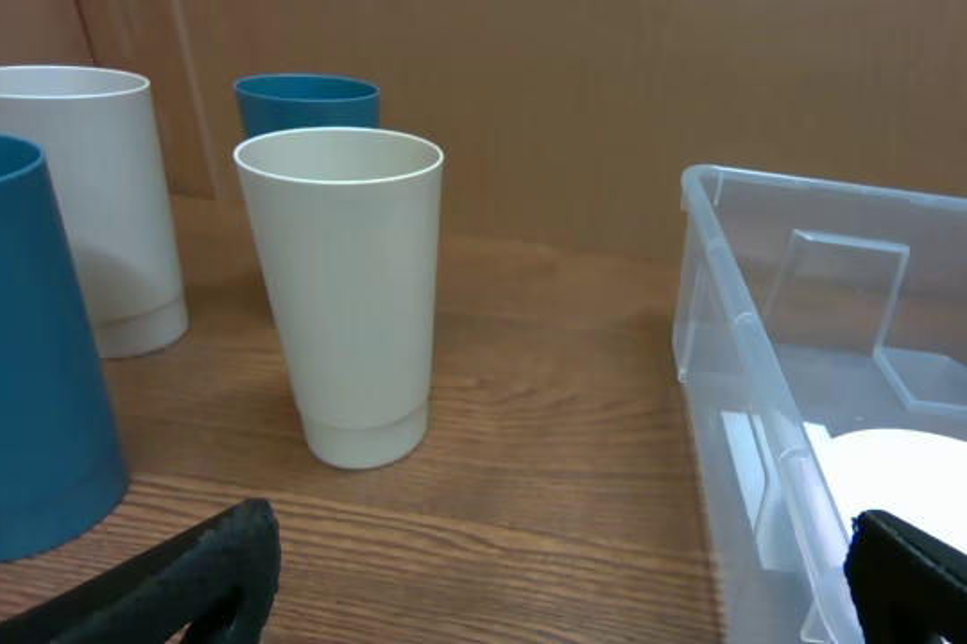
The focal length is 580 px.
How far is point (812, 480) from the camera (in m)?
0.161
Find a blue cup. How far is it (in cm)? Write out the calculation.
Pixel: (273, 108)
Edges: (238, 107), (379, 97)
Span in pixels = √((379 − 238)² + (107 − 97)²) = 141 px
Actual span ≈ 8.4 cm
Distance = focal length × actual span ÷ span in pixels = 580 × 8.4 ÷ 141 = 34.6 cm
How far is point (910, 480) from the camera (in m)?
0.329
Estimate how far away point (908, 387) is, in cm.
44.4
